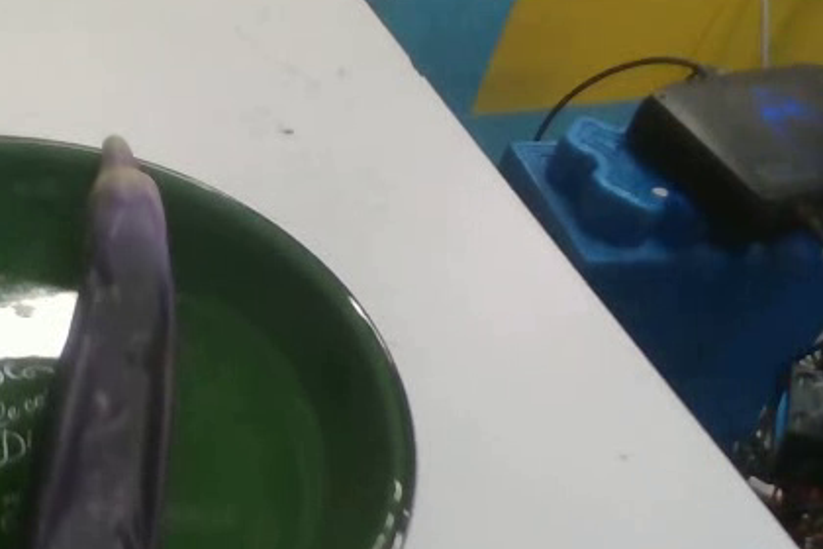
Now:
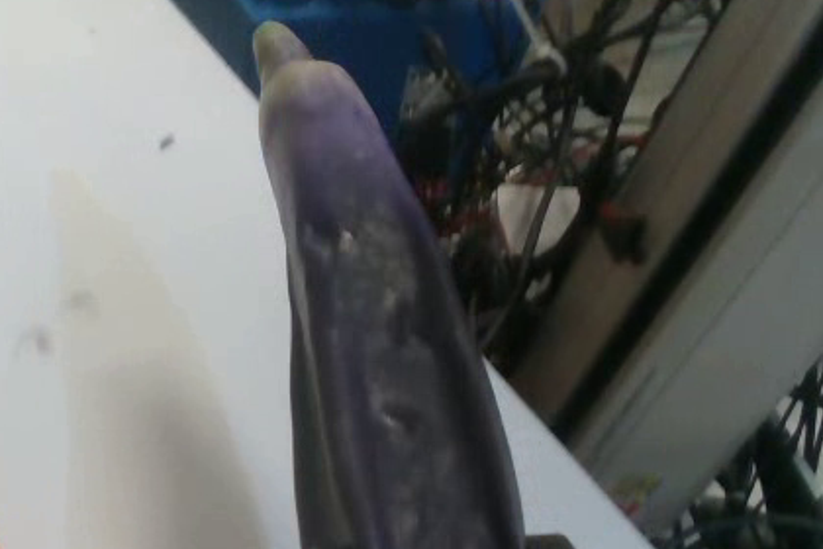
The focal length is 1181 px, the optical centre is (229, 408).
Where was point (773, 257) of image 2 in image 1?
out of view
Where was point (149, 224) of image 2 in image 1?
out of view
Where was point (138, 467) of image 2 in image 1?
out of view
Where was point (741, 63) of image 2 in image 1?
out of view
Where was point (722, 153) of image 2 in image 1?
out of view
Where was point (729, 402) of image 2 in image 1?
out of view
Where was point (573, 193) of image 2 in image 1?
out of view
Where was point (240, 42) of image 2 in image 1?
hidden
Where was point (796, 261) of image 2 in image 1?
out of view
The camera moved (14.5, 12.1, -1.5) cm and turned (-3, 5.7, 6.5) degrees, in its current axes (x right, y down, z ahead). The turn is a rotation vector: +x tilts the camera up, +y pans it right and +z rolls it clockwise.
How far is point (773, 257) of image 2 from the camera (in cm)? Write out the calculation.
Match in image 1: out of view, so can't triangulate
Depth ≈ 55.9 cm
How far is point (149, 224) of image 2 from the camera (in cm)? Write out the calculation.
Match in image 1: out of view, so can't triangulate
Depth ≈ 37.8 cm
